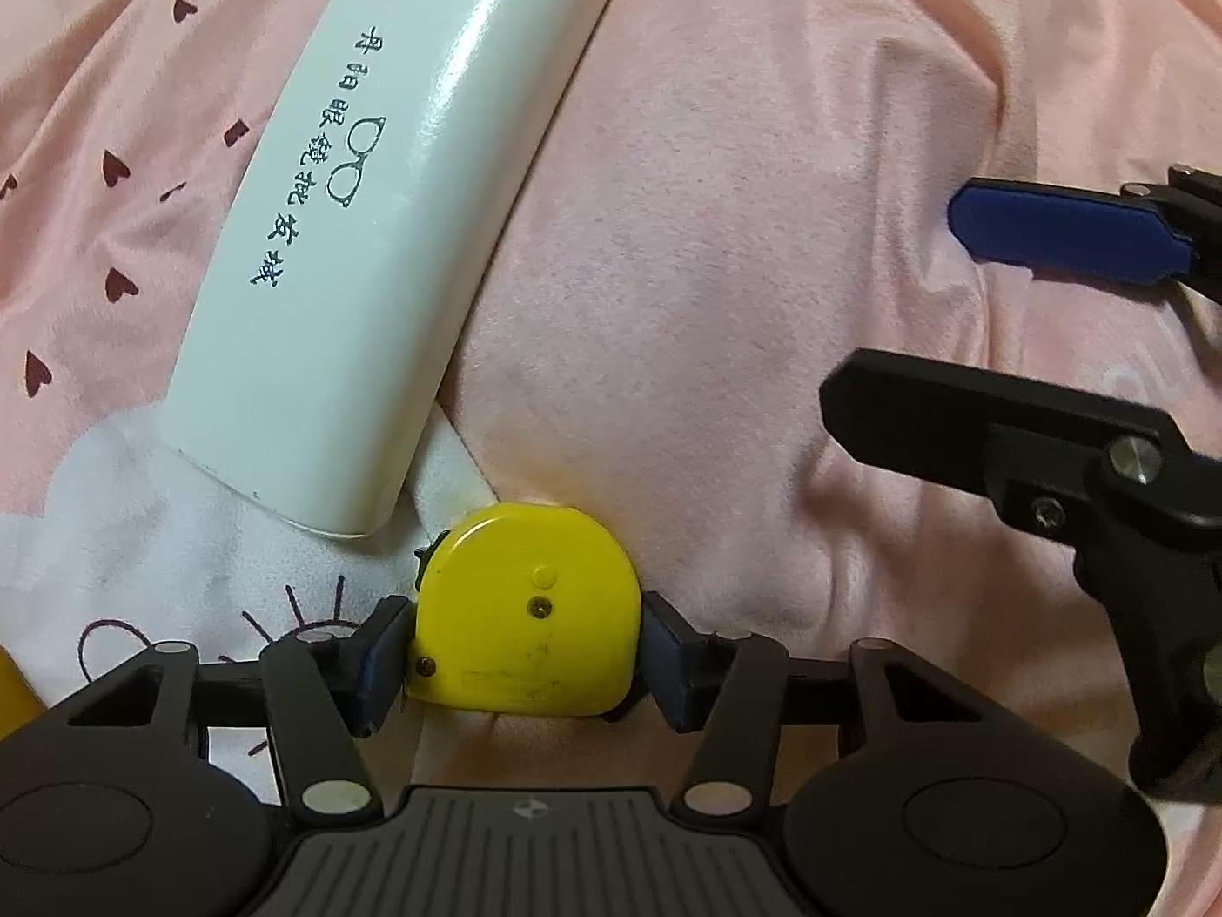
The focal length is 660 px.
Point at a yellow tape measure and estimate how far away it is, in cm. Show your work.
Pixel: (527, 620)
Endpoints: (417, 600), (641, 620)
Span in the image = sqrt((641 - 417)**2 + (620 - 600)**2) = 225 px
Real span ~ 4.5 cm
Distance from the camera = focal length * real span / span in the image = 660 * 4.5 / 225 = 13.2 cm
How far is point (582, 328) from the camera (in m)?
0.141
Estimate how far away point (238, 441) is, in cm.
14.1
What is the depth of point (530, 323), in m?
0.145
